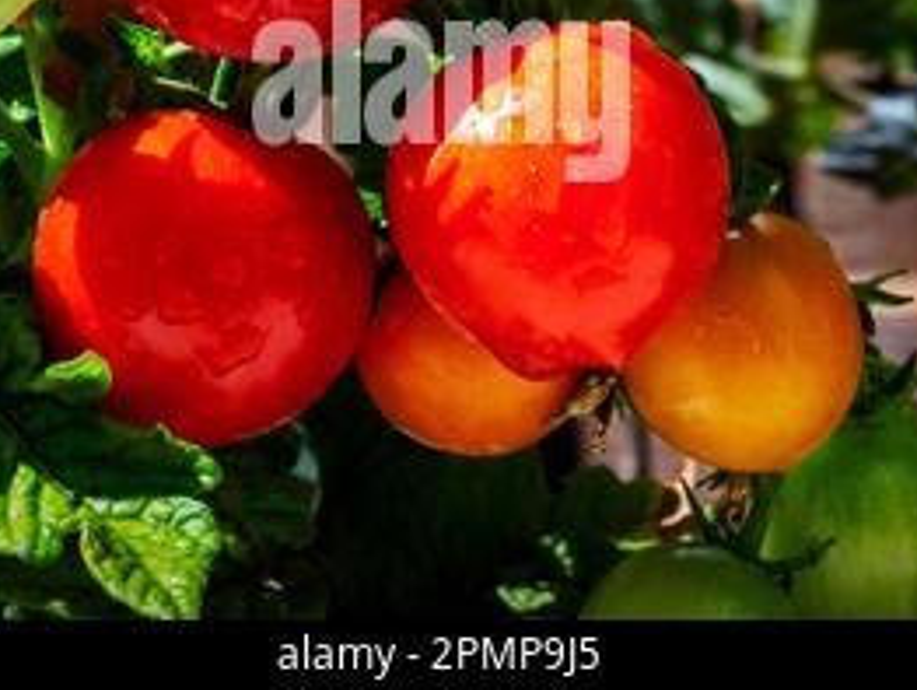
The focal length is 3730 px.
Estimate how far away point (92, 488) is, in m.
0.39
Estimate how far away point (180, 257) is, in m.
0.41
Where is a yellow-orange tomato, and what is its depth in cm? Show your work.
Pixel: (754, 355)
Edge pixels: (691, 453), (824, 243)
Apparent size = √((824 − 691)² + (453 − 243)²) = 249 px
Real size ≈ 2.8 cm
Depth = focal length × real size / apparent size = 3730 × 2.8 / 249 = 41.9 cm
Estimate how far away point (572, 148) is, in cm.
38.9
